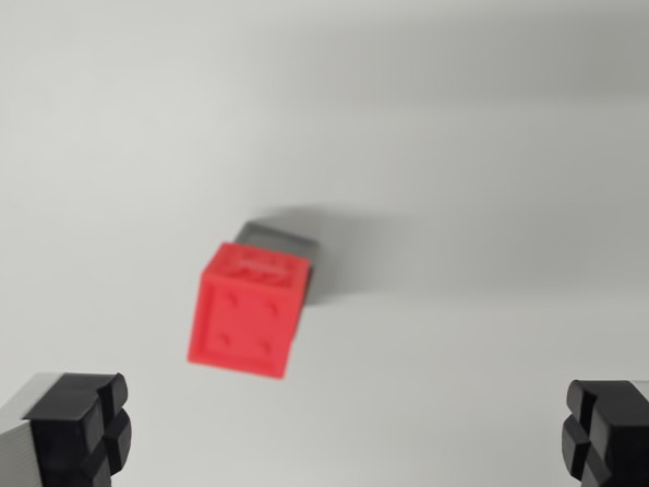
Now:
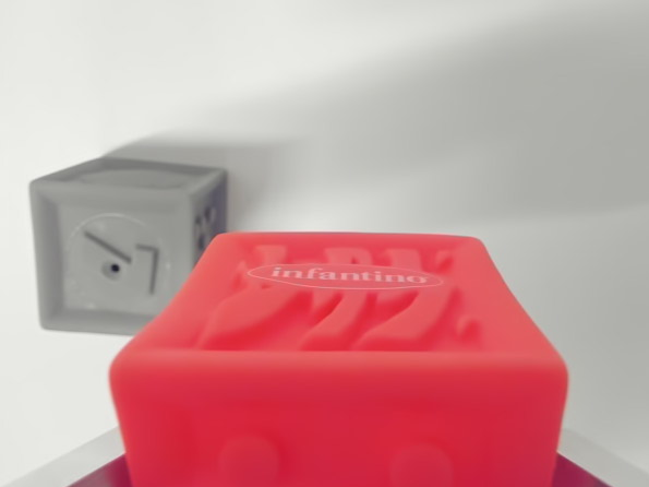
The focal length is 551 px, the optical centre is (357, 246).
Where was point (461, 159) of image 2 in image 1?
[453, 261]
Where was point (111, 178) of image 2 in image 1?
[264, 244]
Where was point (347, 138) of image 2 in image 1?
[391, 237]
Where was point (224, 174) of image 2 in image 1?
[316, 244]
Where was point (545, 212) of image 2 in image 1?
[494, 298]
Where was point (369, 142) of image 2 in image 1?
[403, 242]
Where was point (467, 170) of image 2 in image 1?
[455, 268]
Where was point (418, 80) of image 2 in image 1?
[438, 214]
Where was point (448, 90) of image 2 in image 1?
[453, 223]
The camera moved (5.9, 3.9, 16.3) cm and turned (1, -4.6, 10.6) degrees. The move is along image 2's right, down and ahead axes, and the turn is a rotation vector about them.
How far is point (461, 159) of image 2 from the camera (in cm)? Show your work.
In image 1: (453, 261)
Lens distortion: small
Corrected for the turn = (453, 261) rotated by (-1, 4.6, -10.6) degrees = (501, 249)
Disparity in y = 249 - 159 = 90 px
Pixels from centre = 249 - 246 = 3 px
Depth = (focal length × move down - pixels from centre × move ahead) / disparity = (551 × 3.9 - 3 × 16.3) / 90 = (2148.9 - 48.9) / 90 = 2100 / 90 = 23.3 cm
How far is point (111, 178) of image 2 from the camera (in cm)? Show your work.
In image 1: (264, 244)
Lens distortion: small
Corrected for the turn = (264, 244) rotated by (-1, 4.6, -10.6) degrees = (311, 266)
Disparity in x = 311 - 111 = 200 px
Pixels from centre = 311 - 357 = -46 px
Depth = (focal length × move right - pixels from centre × move ahead) / disparity = (551 × 5.9 - (-46) × 16.3) / 200 = (3250.9 - (-749.8)) / 200 = 4000.7 / 200 = 20.0 cm
